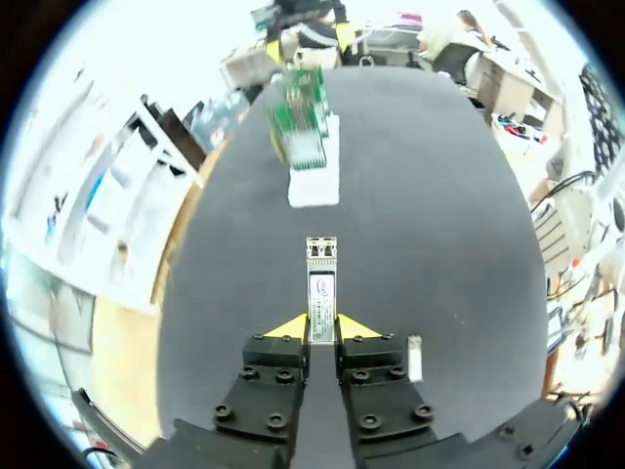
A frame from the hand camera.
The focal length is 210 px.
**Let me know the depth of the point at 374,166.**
Estimated at 13.0 in.

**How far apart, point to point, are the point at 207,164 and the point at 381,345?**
That's roughly 83.5 in.

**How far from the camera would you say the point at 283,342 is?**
3.2 in, roughly.

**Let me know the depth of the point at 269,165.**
About 14.9 in.

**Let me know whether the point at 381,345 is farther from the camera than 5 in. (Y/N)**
N

